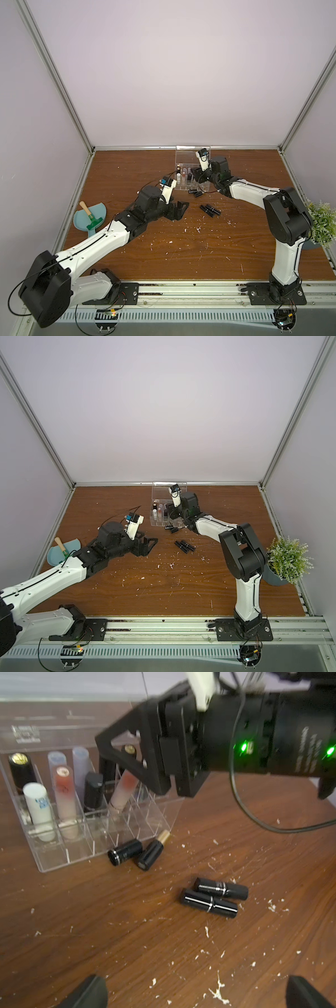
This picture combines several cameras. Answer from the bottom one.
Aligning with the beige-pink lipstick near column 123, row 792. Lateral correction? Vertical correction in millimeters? Left by 76 millimeters, up by 28 millimeters.
